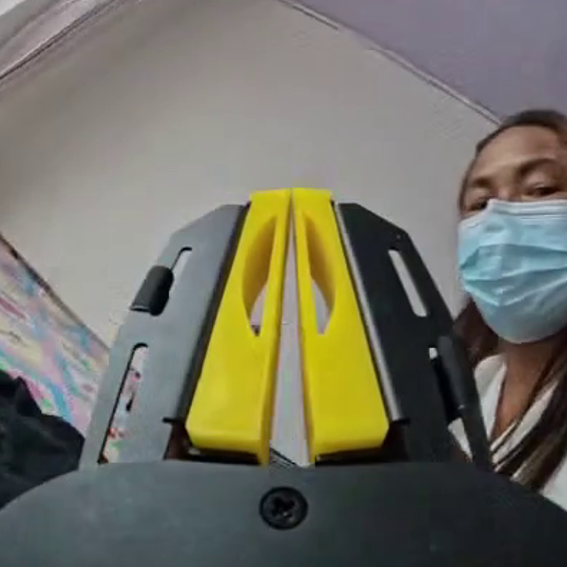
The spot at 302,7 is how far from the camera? Around 2345 mm
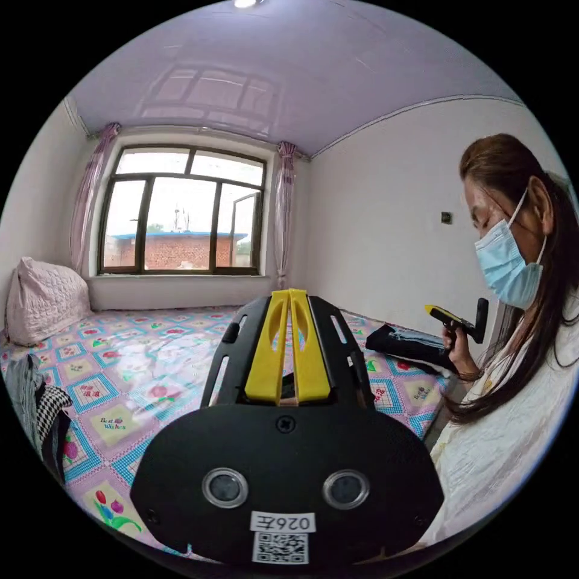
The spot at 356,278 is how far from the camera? Around 1883 mm
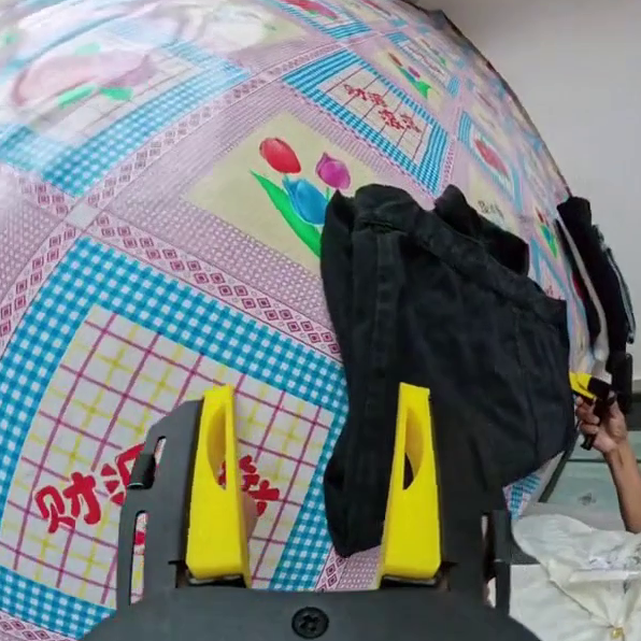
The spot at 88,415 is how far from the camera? Around 142 mm
